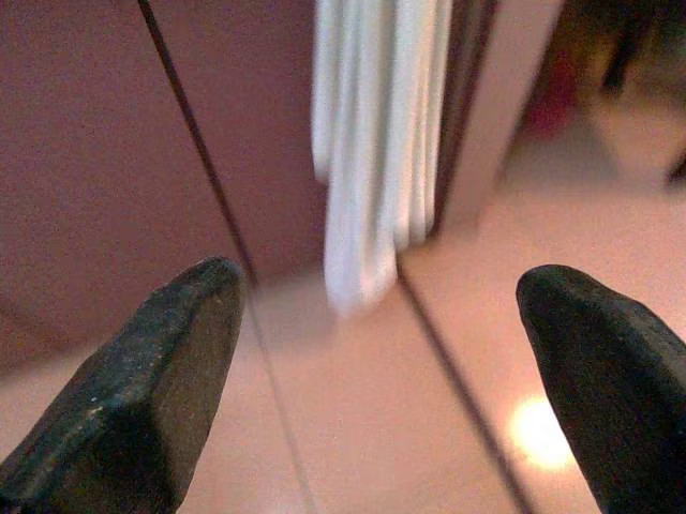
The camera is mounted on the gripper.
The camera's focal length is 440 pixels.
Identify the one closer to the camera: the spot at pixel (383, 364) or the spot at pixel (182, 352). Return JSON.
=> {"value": "spot at pixel (182, 352)"}
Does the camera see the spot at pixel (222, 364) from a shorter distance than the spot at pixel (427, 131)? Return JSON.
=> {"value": true}
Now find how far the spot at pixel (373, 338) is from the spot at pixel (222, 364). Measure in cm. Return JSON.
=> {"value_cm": 74.6}
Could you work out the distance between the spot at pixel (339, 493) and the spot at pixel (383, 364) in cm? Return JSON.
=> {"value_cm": 22.3}
